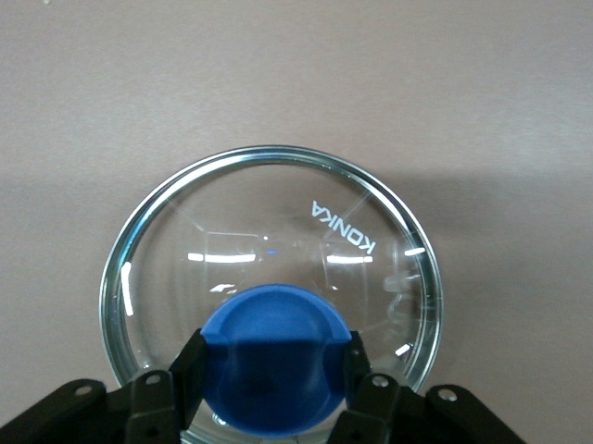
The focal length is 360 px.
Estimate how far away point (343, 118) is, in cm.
18.1
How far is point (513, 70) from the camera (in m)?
0.177
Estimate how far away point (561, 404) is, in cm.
20.4
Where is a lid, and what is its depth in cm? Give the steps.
Position in the image: (250, 217)
Edge pixels: (106, 262), (437, 270)
Span in pixels = sqrt((437 - 106)**2 + (270 - 262)**2) = 331 px
True span ~ 16.9 cm
Distance from the camera = focal length * true span / span in pixels = 360 * 16.9 / 331 = 18.4 cm
